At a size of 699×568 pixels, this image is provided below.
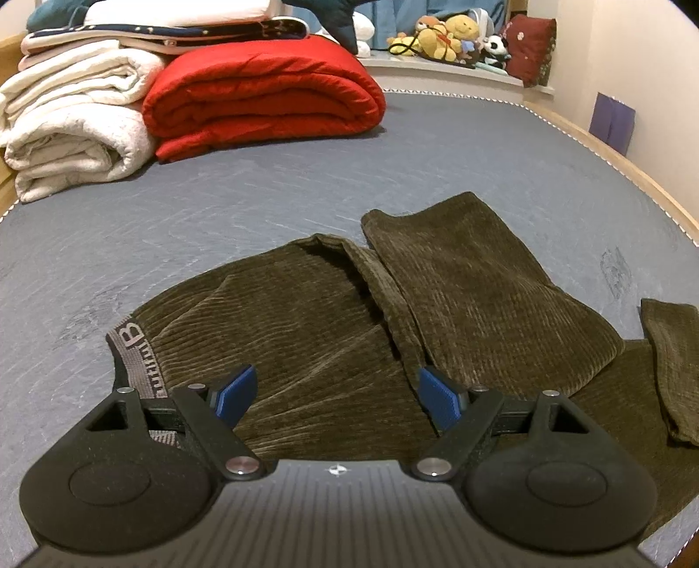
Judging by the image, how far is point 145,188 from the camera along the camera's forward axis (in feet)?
1.91

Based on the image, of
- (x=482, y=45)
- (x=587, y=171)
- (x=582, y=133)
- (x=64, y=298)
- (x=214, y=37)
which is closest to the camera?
(x=64, y=298)

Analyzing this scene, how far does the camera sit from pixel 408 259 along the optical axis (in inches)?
13.14

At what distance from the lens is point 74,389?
0.26 metres

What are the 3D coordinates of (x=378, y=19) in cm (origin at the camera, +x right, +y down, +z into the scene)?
(20.1, -147.4, 129.6)

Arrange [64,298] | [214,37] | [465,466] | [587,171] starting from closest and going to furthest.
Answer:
[465,466]
[64,298]
[214,37]
[587,171]

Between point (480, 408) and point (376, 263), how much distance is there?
10.58 inches

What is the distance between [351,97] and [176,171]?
1.389ft

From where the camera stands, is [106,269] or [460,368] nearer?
[460,368]

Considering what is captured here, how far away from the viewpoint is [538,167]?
0.65 meters

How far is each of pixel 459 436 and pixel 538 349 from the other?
0.873 feet

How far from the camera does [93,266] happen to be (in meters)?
0.41

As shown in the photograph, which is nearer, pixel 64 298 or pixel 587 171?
pixel 64 298

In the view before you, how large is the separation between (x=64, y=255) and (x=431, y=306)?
0.61 m

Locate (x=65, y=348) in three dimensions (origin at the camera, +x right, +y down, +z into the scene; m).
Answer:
(-0.351, 0.072, 0.299)

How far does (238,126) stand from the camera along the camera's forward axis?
65.9 centimetres

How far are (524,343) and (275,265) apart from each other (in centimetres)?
29.1

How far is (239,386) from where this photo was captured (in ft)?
0.35

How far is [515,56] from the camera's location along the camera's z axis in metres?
1.03

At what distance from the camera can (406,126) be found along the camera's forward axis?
0.80m

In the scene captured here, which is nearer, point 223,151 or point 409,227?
point 409,227

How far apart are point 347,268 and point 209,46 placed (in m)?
0.68

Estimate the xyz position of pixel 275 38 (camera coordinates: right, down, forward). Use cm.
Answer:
(-15.9, -61.6, 60.5)
